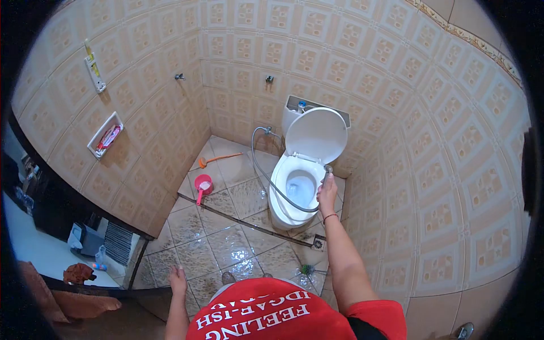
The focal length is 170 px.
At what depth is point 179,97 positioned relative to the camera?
0.981 m

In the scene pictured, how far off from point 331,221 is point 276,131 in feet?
3.419

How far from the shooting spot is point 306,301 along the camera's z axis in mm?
244

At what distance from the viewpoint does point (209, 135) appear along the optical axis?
1.664m

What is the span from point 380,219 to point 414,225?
0.306 metres

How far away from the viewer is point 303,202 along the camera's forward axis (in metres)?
1.159

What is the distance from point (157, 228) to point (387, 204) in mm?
1673

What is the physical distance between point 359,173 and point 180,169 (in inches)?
59.17

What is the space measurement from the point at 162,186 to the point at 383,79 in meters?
1.672

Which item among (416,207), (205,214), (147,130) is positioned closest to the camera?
(416,207)

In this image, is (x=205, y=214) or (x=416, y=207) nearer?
(x=416, y=207)

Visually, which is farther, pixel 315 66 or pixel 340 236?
pixel 315 66

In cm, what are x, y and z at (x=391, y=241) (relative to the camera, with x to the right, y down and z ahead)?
(60.9, 34.8, 65.9)

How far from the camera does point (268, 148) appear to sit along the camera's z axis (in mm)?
1619

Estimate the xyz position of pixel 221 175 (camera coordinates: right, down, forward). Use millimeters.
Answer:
(-425, 38, 1517)

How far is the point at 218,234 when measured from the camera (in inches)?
51.52

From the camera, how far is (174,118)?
1.023 m

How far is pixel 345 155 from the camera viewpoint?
146.4cm

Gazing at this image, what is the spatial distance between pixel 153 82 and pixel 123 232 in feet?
4.256

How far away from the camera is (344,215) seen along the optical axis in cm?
139.8

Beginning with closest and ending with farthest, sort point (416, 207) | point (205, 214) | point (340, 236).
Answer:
1. point (340, 236)
2. point (416, 207)
3. point (205, 214)

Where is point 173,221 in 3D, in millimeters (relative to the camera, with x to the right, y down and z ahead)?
(-821, 432, 1286)
